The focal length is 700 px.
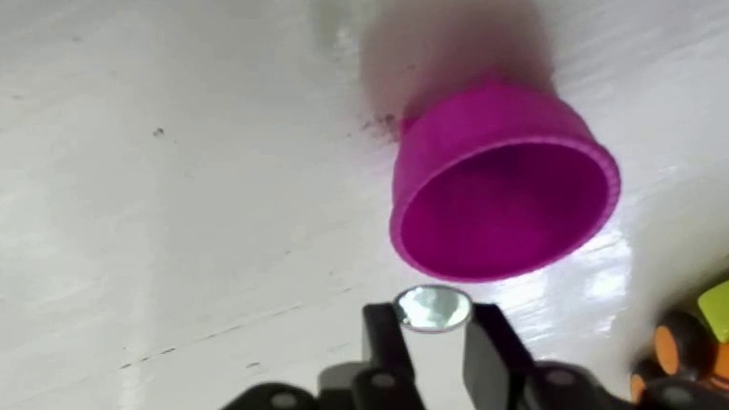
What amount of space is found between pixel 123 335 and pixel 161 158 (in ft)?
0.322

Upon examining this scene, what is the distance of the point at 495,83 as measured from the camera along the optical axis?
0.192 meters

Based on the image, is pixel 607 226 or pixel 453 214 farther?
pixel 607 226

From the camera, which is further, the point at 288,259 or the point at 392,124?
the point at 288,259

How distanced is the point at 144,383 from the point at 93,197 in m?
0.120

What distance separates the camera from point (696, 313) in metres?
0.305

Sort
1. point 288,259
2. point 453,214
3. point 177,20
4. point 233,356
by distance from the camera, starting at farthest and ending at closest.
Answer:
1. point 233,356
2. point 288,259
3. point 453,214
4. point 177,20

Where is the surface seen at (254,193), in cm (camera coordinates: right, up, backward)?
(-3.4, 0.4, -21.3)

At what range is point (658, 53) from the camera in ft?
0.643

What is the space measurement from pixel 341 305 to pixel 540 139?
124mm

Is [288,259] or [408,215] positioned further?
[288,259]

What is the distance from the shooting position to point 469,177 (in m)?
0.215

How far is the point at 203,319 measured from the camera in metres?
0.261

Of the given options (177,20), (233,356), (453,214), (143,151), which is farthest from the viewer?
(233,356)

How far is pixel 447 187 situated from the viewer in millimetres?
213

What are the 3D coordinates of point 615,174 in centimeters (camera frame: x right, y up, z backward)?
(6.1, 0.7, -17.6)

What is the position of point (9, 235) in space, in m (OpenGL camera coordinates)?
(-0.111, -0.010, -0.210)

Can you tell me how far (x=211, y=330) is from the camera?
26.8 cm

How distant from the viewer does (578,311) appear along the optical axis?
294 millimetres

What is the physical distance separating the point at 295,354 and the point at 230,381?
1.38 inches

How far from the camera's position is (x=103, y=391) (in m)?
0.293

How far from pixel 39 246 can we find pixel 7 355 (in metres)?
0.074

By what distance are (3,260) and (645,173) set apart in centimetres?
21.0
